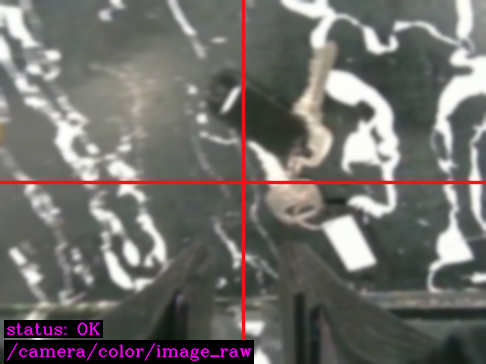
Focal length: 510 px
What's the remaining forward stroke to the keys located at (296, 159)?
around 2.6 inches
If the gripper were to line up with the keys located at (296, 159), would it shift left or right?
right
